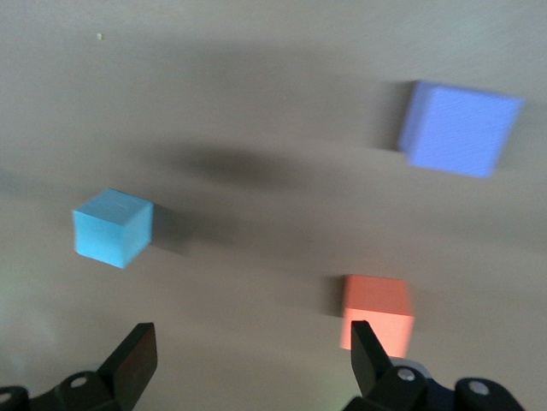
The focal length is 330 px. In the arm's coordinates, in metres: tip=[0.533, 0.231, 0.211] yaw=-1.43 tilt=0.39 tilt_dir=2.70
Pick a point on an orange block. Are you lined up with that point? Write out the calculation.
Orange block: pixel (377, 300)
Where the gripper would land: (307, 178)
Error right in the image: about 0.083 m
Error up in the image: about -0.118 m
Image right, in the arm's axes = (cos(yaw), sin(yaw)) = (cos(-1.43), sin(-1.43)) = (0.140, -0.990)
Image up, in the arm's axes = (-sin(yaw), cos(yaw)) = (0.990, 0.140)
Move = error right * image right + error up * image up = 0.083 * (0.140, -0.990) + (-0.118) * (0.990, 0.140) = (-0.105, -0.099) m
Goal = tip + move = (0.533, 0.231) + (-0.105, -0.099) = (0.428, 0.132) m
Length of the move = sqrt((-0.105)^2 + (-0.099)^2) = 0.144 m
Lined up (within 0.02 m)? 0.144 >= 0.02, so no
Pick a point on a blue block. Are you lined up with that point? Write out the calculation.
Blue block: pixel (113, 223)
Where the gripper would land: (307, 178)
Error right in the image: about -0.202 m
Error up in the image: about -0.041 m
Image right, in the arm's axes = (cos(yaw), sin(yaw)) = (cos(-1.43), sin(-1.43)) = (0.140, -0.990)
Image up, in the arm's axes = (-sin(yaw), cos(yaw)) = (0.990, 0.140)
Move = error right * image right + error up * image up = -0.202 * (0.140, -0.990) + (-0.041) * (0.990, 0.140) = (-0.069, 0.194) m
Goal = tip + move = (0.533, 0.231) + (-0.069, 0.194) = (0.464, 0.425) m
Length of the move = sqrt((-0.069)^2 + 0.194^2) = 0.206 m
Lined up (within 0.02 m)? 0.206 >= 0.02, so no
